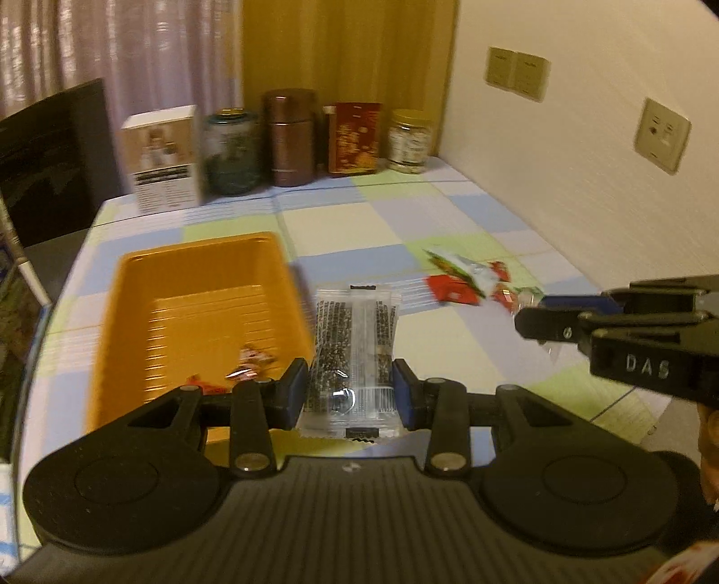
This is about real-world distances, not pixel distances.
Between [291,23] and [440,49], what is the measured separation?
36.7cm

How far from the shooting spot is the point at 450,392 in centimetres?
9.4

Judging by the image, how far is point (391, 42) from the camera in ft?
2.032

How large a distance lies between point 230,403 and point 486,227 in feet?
1.966

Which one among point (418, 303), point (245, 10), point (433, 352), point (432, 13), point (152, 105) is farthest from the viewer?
point (152, 105)

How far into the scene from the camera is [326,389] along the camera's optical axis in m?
0.143

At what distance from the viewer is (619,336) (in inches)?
3.95

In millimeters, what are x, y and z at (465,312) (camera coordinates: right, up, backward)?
(151, -37, -419)

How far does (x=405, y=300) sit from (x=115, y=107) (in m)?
1.512

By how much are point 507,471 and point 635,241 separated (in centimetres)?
54.5

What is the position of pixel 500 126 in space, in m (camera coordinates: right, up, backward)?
(0.326, 0.340, -0.617)

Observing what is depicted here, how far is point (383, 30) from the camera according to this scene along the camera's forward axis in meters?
0.594

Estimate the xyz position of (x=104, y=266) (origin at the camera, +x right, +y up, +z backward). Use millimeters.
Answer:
(-402, 29, -444)

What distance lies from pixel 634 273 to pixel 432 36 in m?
0.678

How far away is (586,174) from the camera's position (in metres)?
0.449

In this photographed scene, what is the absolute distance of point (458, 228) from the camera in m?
0.579

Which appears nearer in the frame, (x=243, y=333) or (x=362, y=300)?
(x=362, y=300)

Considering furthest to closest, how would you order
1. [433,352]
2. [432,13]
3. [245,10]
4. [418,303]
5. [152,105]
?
1. [152,105]
2. [432,13]
3. [245,10]
4. [418,303]
5. [433,352]

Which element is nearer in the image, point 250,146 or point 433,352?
point 433,352

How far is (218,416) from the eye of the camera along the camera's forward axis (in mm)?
89

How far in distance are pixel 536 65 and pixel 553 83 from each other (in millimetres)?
54

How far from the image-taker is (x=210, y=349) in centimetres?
35.1

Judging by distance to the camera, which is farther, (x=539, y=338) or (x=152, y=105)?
(x=152, y=105)
